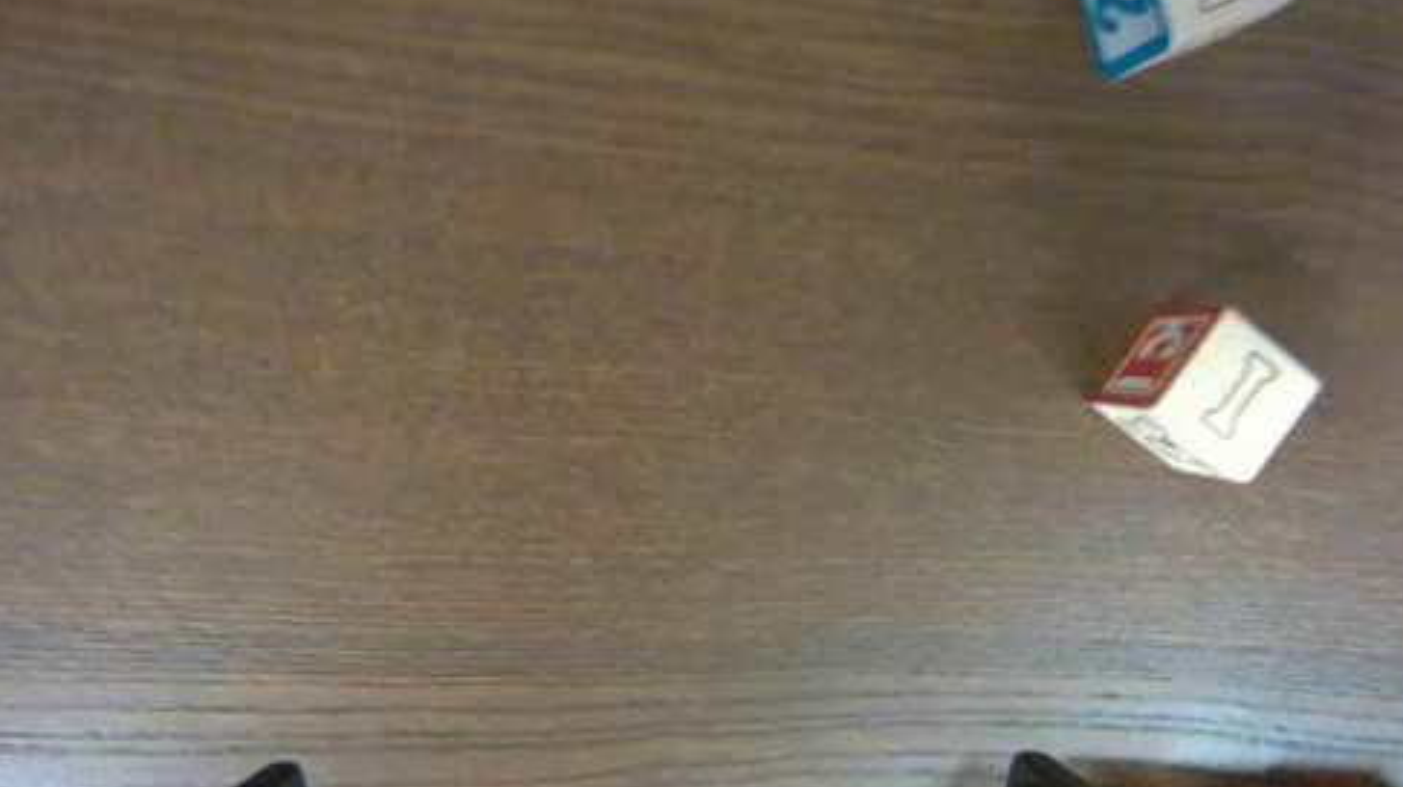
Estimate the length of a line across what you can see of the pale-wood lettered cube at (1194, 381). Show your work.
Actual size ≈ 4.0 cm
Edges: (1138, 339), (1276, 444)
Size in the image = √((1276 − 1138)² + (444 − 339)²) = 173 px
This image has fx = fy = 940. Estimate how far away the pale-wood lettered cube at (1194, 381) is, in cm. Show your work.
Depth = focal length × actual size / size in the image = 940 × 4.0 / 173 = 21.7 cm
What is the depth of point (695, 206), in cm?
23.3
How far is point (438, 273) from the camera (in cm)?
23.1
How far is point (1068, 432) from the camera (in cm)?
24.7
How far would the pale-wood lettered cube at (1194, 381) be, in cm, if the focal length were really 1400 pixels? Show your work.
Depth = focal length × actual size / size in the image = 1400 × 4.0 / 173 = 32.4 cm
